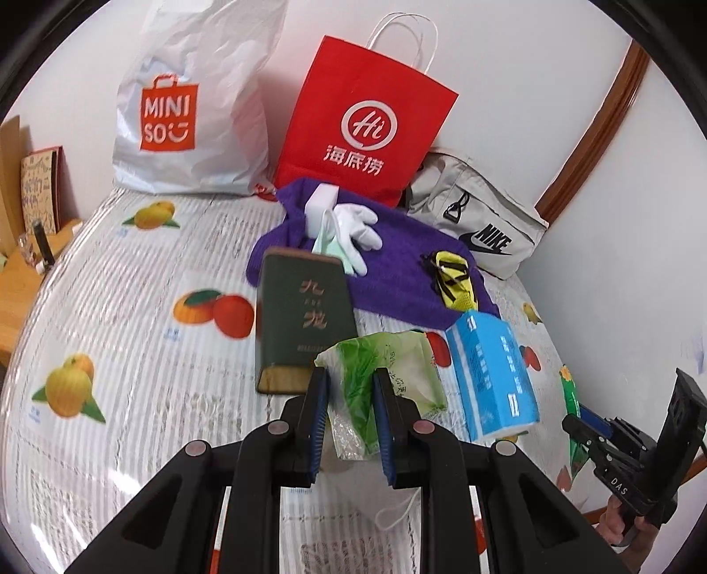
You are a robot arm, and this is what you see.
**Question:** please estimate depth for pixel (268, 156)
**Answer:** 37.6 cm.

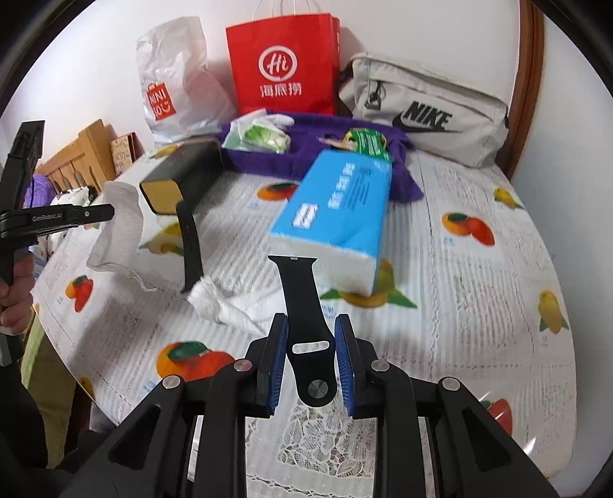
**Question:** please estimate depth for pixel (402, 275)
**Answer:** 22.1 cm.

